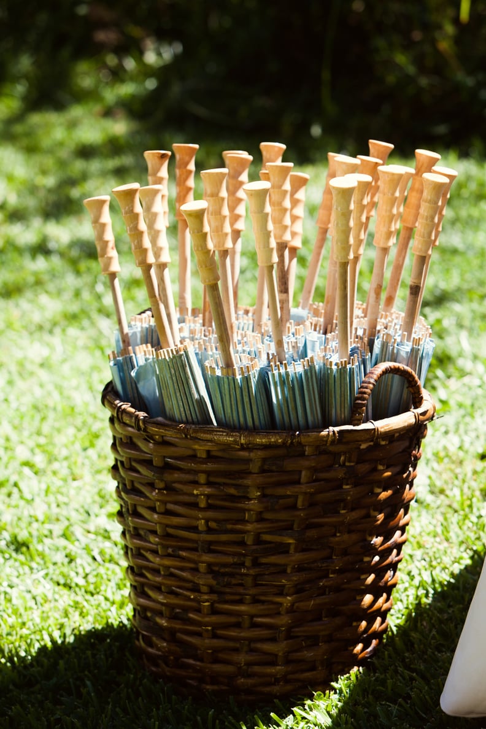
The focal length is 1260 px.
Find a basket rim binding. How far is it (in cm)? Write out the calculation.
Location: (291, 437)
Opposite edges: (116, 417), (434, 411)
Span in the image = √((434 − 116)² + (417 − 411)²) = 318 px
True span ≈ 40.0 cm
Distance from the camera = focal length × true span ÷ span in the image = 1260 × 40.0 ÷ 318 = 158.5 cm
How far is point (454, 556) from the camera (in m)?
2.029
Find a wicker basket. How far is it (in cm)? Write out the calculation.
Location: (263, 543)
Opposite edges: (135, 624), (432, 418)
Span in the image = √((432 − 135)² + (624 − 418)²) = 361 px
True span ≈ 47.5 cm
Distance from the camera = focal length × true span ÷ span in the image = 1260 × 47.5 ÷ 361 = 165.8 cm
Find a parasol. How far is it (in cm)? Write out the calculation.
Location: (182, 229)
Opposite edges: (183, 143), (183, 315)
Span in the image = 315 − 143 = 172 px
True span ≈ 24.2 cm
Distance from the camera = focal length × true span ÷ span in the image = 1260 × 24.2 ÷ 172 = 177.3 cm
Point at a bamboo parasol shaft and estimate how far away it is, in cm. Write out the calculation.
Location: (267, 254)
Opposite edges: (256, 182), (281, 361)
Span in the image = √((281 − 256)² + (361 − 182)²) = 181 px
True span ≈ 22.6 cm
Distance from the camera = focal length × true span ÷ span in the image = 1260 × 22.6 ÷ 181 = 157.3 cm
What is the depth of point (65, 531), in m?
2.174
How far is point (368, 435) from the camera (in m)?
1.579
